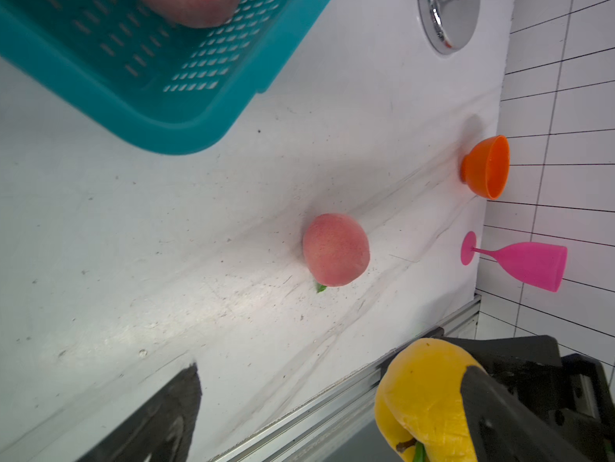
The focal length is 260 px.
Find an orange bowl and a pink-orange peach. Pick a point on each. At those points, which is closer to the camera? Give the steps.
Orange bowl: pixel (484, 168), depth ≈ 46.0 cm
Pink-orange peach: pixel (336, 242), depth ≈ 26.4 cm
Compare the depths: 26.4 < 46.0
Closer: pink-orange peach
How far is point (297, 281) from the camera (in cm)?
31.2
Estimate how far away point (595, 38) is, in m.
0.489
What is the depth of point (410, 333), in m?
0.499
